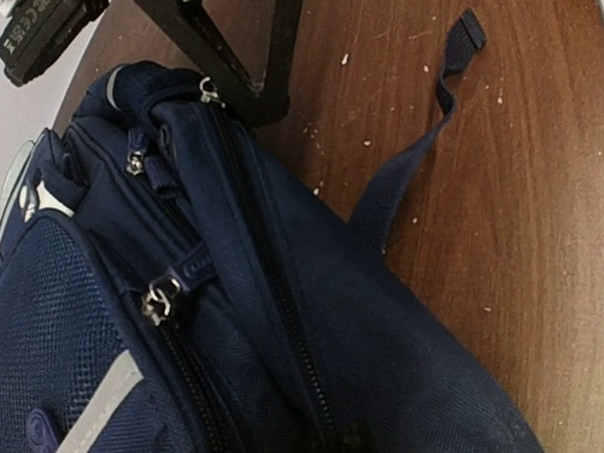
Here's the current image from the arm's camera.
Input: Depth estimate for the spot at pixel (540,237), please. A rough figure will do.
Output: ~18 cm
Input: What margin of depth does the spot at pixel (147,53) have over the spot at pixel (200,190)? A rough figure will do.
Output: ~29 cm
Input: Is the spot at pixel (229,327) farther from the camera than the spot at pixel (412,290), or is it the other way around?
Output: the spot at pixel (412,290)
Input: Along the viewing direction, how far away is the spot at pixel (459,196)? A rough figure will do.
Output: ~21 cm
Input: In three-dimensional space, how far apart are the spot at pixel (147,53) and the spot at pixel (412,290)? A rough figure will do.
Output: ~42 cm
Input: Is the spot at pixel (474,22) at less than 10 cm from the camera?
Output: nope
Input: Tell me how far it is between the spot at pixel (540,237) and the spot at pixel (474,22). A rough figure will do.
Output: ~15 cm
